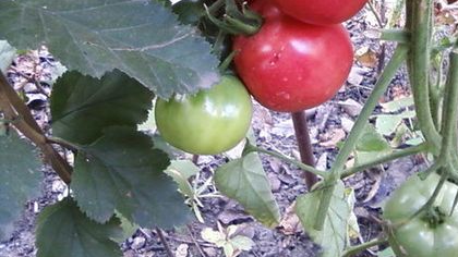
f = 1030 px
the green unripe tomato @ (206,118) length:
6 cm.
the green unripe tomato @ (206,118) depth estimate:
61 cm.
